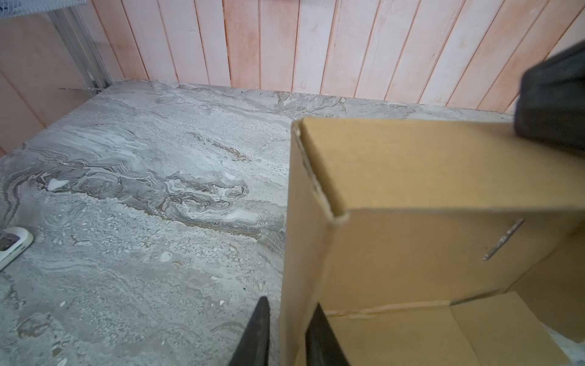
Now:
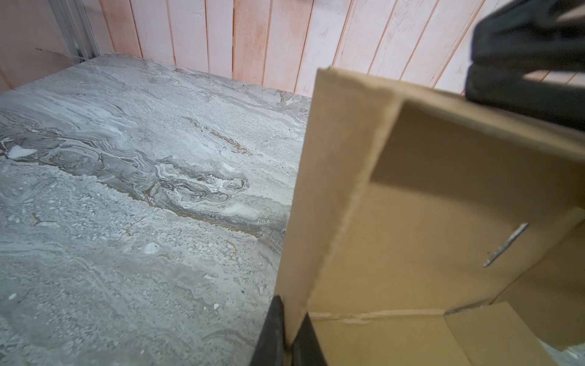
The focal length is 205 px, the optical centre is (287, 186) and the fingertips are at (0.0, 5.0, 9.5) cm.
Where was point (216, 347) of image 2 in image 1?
[222, 336]
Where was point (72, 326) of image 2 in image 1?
[108, 325]
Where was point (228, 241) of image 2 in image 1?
[231, 244]
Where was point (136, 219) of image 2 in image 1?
[152, 232]
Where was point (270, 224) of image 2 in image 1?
[268, 225]
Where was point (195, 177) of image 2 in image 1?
[200, 189]
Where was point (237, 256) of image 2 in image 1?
[239, 258]
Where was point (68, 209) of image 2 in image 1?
[97, 229]
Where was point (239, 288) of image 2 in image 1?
[241, 285]
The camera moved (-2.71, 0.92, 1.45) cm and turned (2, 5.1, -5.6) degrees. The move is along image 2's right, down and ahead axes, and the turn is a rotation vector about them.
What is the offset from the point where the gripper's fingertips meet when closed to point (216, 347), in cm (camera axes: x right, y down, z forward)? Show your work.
Same point in image 1: (222, 336)
Lens distortion: small
Without the rotation = (222, 336) rotated by (-2, -5.1, 5.6) degrees = (183, 345)
Parallax in x = 183 − 216 = -33 px
Pixels from centre = 183 − 287 = -104 px
Depth = (focal length × move right − pixels from centre × move ahead) ÷ parallax = (205 × (-2.71) − (-104) × 1.45) ÷ (-33) = (-555.55 − (-150.8)) ÷ (-33) = -404.75 ÷ (-33) = 12.3 cm
Right of the camera ≈ -4.3 cm
Down from the camera ≈ 9.0 cm
From the fingertips = (right, down, depth) − fingertips = (-4.3, 9.0, 12.3) − (0.0, 5.0, 9.5) = (-4.3, 4.0, 2.8) cm
Would the fingertips close on that exact spot? no
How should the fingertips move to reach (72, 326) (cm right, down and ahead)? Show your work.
Same point in image 1: (108, 325)
Lens distortion: small, but non-square pixels can throw off triangulation
Depth ≈ 12.5 cm
Right of the camera ≈ -13.2 cm
Down from the camera ≈ 8.0 cm
From the fingertips = (right, down, depth) − fingertips = (-13.2, 8.0, 12.5) − (0.0, 5.0, 9.5) = (-13.2, 3.0, 3.0) cm
Would the fingertips close on that exact spot? no
